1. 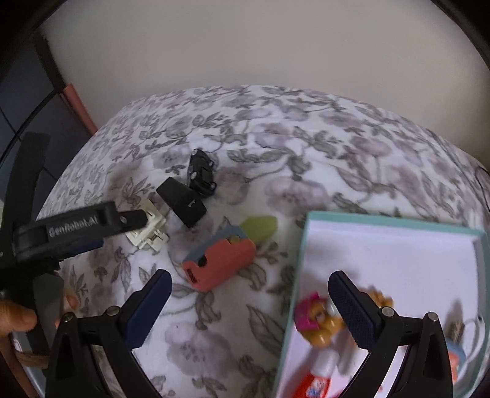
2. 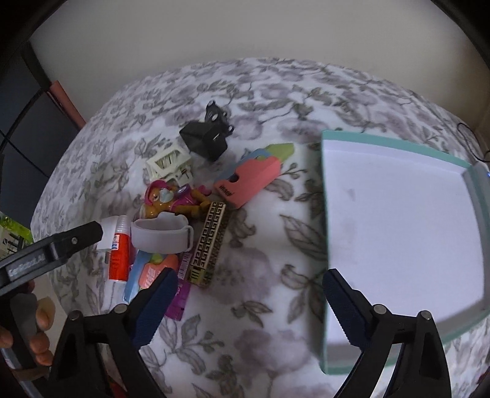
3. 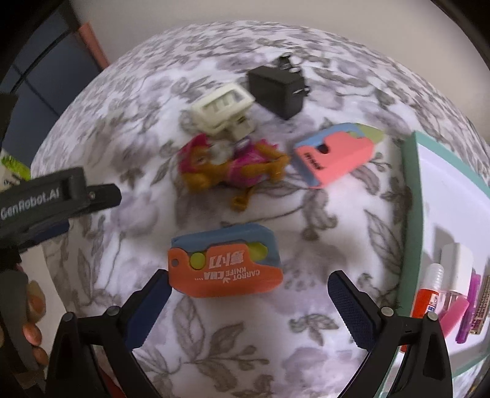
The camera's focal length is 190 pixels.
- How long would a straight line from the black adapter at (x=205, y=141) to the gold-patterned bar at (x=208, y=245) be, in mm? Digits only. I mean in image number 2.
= 114
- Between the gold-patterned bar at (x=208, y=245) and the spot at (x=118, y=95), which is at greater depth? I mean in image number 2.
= spot at (x=118, y=95)
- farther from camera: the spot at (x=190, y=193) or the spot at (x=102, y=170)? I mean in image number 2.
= spot at (x=102, y=170)
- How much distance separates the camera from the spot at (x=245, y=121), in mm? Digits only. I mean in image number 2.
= 247
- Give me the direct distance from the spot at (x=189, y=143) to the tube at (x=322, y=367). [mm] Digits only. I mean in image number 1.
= 336
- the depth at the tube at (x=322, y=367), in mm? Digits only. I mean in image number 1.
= 113
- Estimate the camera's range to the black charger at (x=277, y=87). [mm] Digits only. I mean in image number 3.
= 129
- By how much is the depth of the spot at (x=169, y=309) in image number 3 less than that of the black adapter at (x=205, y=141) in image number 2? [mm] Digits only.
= 74
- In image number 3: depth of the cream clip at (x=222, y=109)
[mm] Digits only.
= 139
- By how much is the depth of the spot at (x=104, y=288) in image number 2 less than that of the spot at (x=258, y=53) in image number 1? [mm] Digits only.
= 139
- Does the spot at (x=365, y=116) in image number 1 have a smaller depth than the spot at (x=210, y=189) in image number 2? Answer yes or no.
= no
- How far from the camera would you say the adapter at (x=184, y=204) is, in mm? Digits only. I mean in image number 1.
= 184
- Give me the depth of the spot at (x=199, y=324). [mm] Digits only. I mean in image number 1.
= 154
